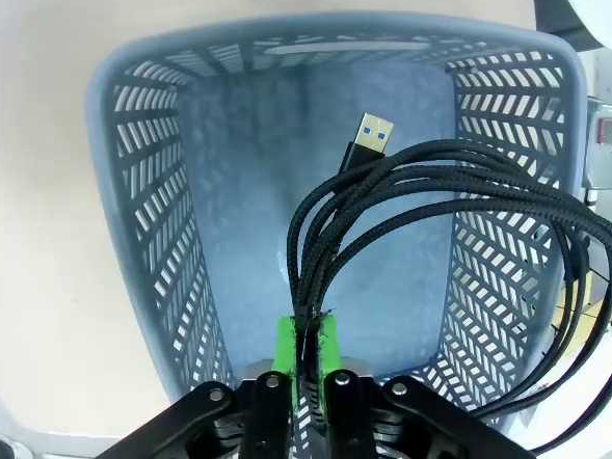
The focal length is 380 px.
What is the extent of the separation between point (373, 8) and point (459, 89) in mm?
86

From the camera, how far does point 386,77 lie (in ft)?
0.807

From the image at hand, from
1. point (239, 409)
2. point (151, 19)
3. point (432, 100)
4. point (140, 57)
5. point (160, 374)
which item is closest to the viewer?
point (239, 409)

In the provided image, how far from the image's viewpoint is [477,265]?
26.3 centimetres

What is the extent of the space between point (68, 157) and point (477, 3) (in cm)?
33.1

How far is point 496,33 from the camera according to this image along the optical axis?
0.128 meters

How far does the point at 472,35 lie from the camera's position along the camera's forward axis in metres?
0.132

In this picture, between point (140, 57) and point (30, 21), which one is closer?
point (140, 57)

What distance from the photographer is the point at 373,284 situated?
30.5 centimetres

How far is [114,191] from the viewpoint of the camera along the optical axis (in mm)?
131

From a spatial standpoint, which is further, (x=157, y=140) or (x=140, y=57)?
(x=157, y=140)

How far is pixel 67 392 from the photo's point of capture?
30.9cm

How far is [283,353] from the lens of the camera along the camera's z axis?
0.397 feet

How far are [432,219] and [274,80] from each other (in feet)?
0.530

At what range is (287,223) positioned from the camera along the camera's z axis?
0.905 ft

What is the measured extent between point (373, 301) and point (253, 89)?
195mm

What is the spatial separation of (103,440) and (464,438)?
1.389 ft

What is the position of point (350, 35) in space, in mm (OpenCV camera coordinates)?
(18, -78, 137)

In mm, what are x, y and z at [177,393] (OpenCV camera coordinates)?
(-66, 83, 172)

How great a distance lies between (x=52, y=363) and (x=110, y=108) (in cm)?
30.3

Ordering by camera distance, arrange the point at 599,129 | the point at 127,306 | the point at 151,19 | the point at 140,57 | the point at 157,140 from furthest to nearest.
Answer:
the point at 599,129 → the point at 127,306 → the point at 151,19 → the point at 157,140 → the point at 140,57

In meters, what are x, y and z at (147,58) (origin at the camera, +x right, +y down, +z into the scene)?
(-0.058, -0.063, 0.120)

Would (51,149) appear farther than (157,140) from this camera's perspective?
Yes
